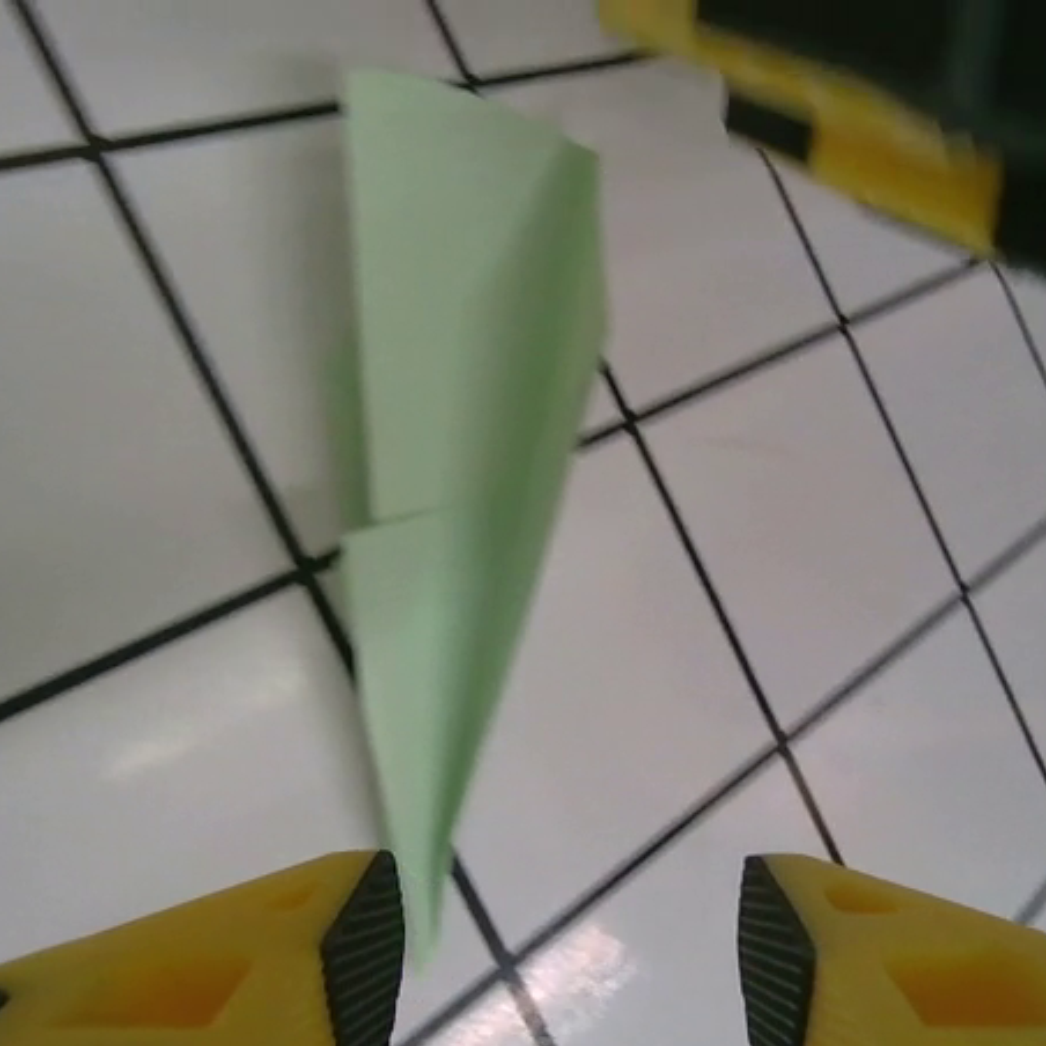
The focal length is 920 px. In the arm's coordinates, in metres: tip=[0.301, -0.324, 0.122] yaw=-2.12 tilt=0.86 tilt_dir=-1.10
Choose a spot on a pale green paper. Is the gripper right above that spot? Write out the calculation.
Pale green paper: at (477, 255)
Where the gripper would land: (280, 838)
Error right in the image ≈ 0.034 m
Error up in the image ≈ 0.138 m
Image right, in the arm's axes = (cos(yaw), sin(yaw)) = (cos(-2.12), sin(-2.12)) = (-0.522, -0.853)
Image up, in the arm's axes = (-sin(yaw), cos(yaw)) = (0.853, -0.522)
Move = error right · image right + error up · image up = 0.034 · (-0.522, -0.853) + 0.138 · (0.853, -0.522) = (0.100, -0.101) m
Target = tip + move = (0.301, -0.324) + (0.100, -0.101) = (0.401, -0.425) m
Distance to move = √(0.100² + (-0.101)²) = 0.142 m
Lined up (within 0.02 m)? 0.142 ≥ 0.02, so no
